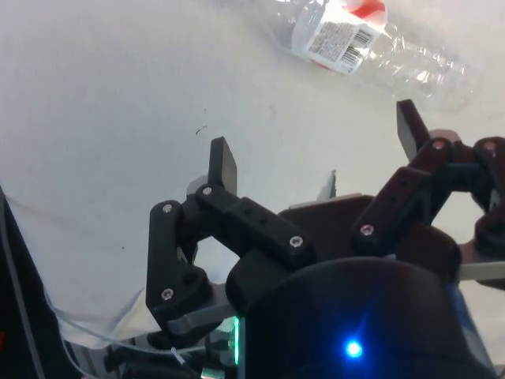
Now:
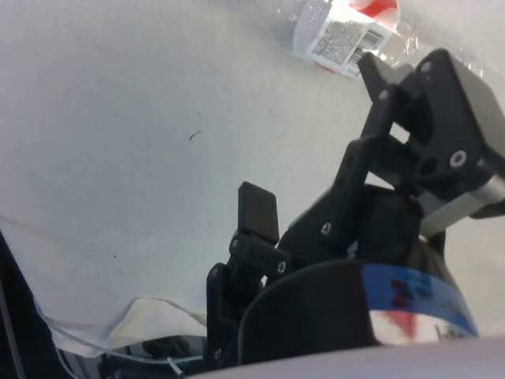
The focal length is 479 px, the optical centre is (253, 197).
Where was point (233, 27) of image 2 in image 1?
[237, 28]
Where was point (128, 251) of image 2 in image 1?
[135, 242]
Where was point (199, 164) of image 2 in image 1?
[204, 158]
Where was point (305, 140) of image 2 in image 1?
[303, 134]
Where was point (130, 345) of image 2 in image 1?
[135, 337]
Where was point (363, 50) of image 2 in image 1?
[355, 48]
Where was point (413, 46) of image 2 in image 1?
[399, 45]
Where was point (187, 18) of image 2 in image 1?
[195, 20]
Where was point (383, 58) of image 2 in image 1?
[373, 56]
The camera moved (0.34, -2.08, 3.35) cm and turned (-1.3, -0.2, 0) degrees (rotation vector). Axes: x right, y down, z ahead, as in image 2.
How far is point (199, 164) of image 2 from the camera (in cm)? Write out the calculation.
In image 1: (204, 158)
Lens distortion: small
Without the rotation = (204, 158) rotated by (1.3, 0.2, 0) degrees = (206, 147)
Parallax in y = 147 − 164 = -17 px
Pixels from centre = 147 − 197 = -50 px
Depth = (focal length × move down − pixels from centre × move ahead) ÷ parallax = (479 × (-2.08) − (-50) × 3.35) ÷ (-17) = (-996.32 − (-167.5)) ÷ (-17) = -828.82 ÷ (-17) = 48.8 cm
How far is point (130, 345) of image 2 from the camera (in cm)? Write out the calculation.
In image 1: (135, 337)
Lens distortion: small
Without the rotation = (135, 337) rotated by (1.3, 0.2, 0) degrees = (138, 325)
Parallax in y = 325 − 345 = -20 px
Pixels from centre = 325 − 197 = 128 px
Depth = (focal length × move down − pixels from centre × move ahead) ÷ parallax = (479 × (-2.08) − 128 × 3.35) ÷ (-20) = (-996.32 − 428.8) ÷ (-20) = -1425.12 ÷ (-20) = 71.3 cm
